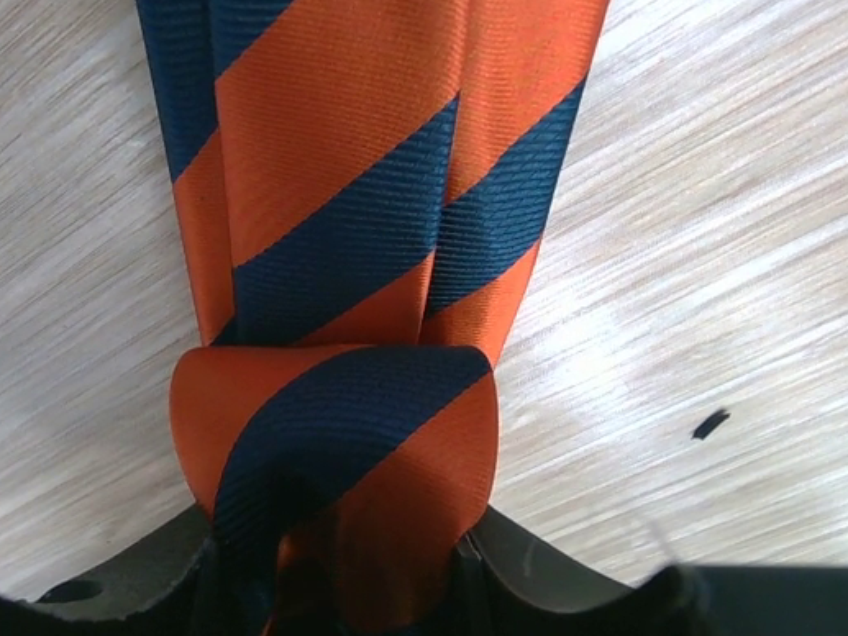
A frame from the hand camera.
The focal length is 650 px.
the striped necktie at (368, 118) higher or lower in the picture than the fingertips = higher
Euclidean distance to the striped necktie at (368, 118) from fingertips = 85 millimeters
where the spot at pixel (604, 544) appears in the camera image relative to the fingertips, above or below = below
